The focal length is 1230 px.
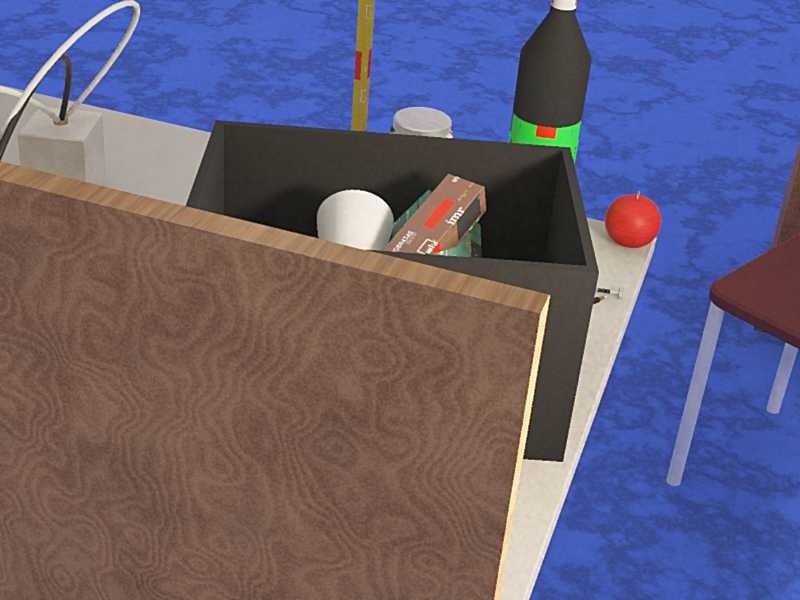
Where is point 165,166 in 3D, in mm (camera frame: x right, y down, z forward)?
(-322, -184, 1687)

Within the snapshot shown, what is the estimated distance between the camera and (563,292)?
1108 mm

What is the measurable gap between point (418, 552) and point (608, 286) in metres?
0.818

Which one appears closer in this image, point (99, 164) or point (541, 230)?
point (541, 230)

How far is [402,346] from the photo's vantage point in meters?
0.671

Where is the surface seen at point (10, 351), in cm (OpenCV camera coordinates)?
(-24.6, 3.3, 77.7)

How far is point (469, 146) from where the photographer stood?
4.287 ft

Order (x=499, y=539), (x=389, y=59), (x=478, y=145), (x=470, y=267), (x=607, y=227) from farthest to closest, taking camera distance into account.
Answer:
(x=389, y=59)
(x=607, y=227)
(x=478, y=145)
(x=470, y=267)
(x=499, y=539)

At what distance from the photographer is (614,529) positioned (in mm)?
2356

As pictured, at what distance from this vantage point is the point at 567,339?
1.136 metres

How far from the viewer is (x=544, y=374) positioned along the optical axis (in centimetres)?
115.7

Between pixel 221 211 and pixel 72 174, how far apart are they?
0.305 m

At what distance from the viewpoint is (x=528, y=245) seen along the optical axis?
1370mm

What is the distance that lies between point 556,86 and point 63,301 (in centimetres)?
88.1

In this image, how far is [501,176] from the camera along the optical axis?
1325 millimetres

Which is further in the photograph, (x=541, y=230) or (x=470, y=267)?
(x=541, y=230)

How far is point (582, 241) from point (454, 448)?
488 millimetres

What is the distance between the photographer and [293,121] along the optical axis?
12.528 feet

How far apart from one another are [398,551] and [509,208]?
66.0 centimetres

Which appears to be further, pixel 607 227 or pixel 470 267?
pixel 607 227

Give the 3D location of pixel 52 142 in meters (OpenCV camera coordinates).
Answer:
(-0.429, -0.195, 1.517)

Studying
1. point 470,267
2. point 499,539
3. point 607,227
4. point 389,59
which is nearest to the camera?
point 499,539

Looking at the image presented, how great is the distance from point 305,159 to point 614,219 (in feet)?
1.473
